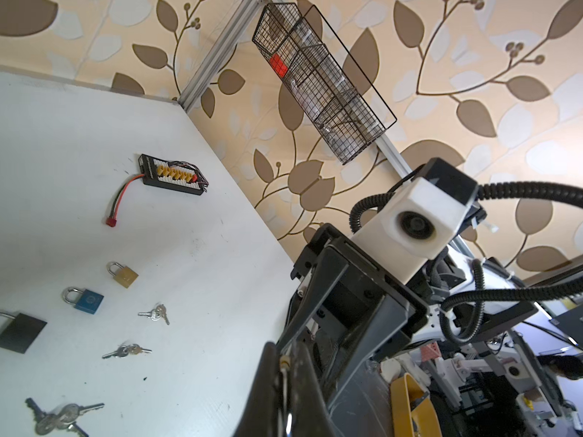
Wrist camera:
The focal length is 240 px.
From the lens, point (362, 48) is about 63.7 centimetres away.
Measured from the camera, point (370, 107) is 63.6 centimetres away.
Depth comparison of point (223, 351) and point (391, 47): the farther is point (391, 47).
